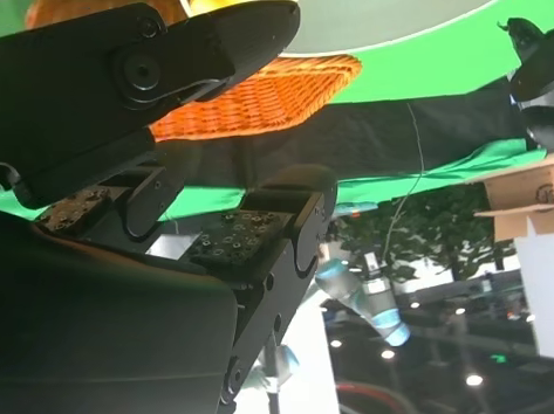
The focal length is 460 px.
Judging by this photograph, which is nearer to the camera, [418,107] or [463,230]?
[418,107]

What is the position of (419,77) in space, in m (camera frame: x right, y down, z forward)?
(0.210, -0.192, 0.674)

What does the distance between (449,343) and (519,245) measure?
3.835 m

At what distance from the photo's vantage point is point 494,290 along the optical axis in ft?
19.352

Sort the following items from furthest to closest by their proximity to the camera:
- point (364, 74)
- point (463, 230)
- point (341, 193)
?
point (463, 230)
point (341, 193)
point (364, 74)

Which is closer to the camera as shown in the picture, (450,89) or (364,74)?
(364,74)

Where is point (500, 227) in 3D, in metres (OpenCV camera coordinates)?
(1.105, 0.098, 2.335)

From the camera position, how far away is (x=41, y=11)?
0.320 m

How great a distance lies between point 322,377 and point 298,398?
5.52 inches

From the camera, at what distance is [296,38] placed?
299mm

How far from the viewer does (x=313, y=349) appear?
6.825 ft

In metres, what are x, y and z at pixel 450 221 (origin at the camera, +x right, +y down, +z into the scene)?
(1.564, 0.127, 4.249)

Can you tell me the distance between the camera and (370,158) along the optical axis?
3.552ft

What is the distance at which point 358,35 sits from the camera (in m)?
0.301

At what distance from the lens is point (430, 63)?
0.631 meters

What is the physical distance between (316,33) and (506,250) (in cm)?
449.4

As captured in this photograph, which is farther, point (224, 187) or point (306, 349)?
point (306, 349)

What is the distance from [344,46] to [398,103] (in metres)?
0.856

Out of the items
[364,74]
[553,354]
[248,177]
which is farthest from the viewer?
[553,354]

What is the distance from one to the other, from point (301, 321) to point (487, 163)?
3.858 ft

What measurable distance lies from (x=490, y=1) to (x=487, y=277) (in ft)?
20.458

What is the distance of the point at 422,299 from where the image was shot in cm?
597.8

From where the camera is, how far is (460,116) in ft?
3.756
